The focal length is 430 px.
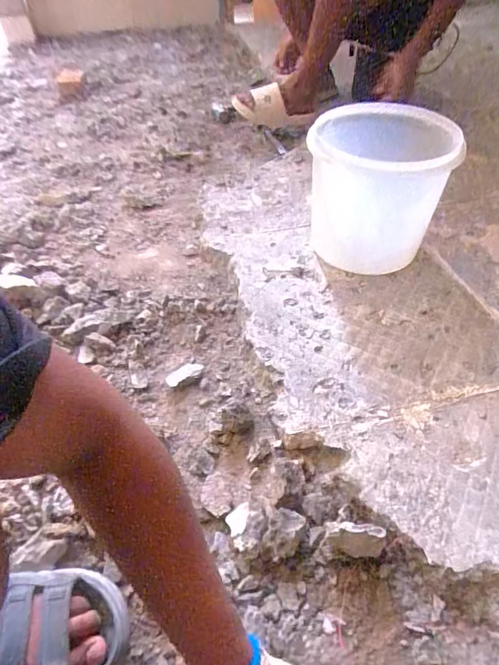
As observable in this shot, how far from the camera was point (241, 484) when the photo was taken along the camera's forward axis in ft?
1.95

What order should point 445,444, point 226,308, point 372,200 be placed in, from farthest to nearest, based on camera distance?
point 226,308 > point 372,200 > point 445,444

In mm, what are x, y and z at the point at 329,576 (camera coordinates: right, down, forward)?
(95, 290, 510)

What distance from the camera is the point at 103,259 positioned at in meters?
0.94

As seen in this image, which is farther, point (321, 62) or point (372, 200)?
point (321, 62)

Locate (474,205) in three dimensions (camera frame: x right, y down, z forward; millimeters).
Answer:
(533, -301, 1020)

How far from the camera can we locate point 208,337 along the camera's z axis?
2.580ft

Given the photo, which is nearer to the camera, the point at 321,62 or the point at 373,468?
the point at 373,468

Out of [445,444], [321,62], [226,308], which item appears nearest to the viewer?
[445,444]

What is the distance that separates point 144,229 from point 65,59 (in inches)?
62.54

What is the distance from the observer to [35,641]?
42.4cm

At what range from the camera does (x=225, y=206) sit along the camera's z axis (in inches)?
41.46

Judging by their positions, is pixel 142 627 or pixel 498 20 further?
pixel 498 20

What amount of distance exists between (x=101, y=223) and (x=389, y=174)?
2.246ft

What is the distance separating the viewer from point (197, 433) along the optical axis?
64.8 cm

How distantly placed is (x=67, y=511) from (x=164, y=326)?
1.139 ft

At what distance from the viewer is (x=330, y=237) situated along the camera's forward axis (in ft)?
2.83

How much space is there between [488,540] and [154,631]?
15.67 inches

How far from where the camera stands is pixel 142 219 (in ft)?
3.52

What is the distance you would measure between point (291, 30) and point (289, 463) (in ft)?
4.88

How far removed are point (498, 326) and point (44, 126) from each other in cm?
146.6

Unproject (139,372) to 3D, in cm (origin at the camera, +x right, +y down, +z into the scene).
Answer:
(-18.4, 6.6, 71.6)

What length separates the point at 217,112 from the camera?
1.46 meters
